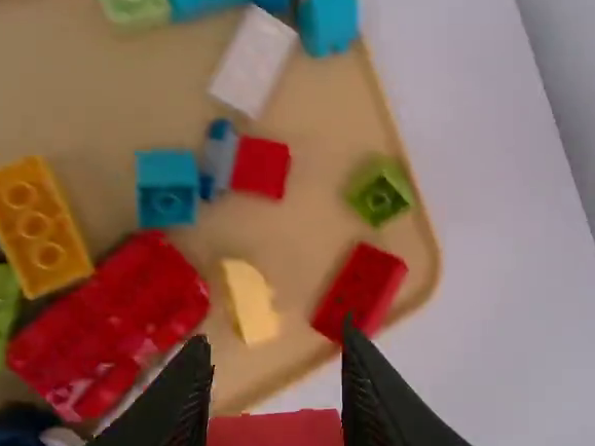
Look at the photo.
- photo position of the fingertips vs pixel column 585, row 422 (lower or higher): higher
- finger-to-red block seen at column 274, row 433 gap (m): 0.017
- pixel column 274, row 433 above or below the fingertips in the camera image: below
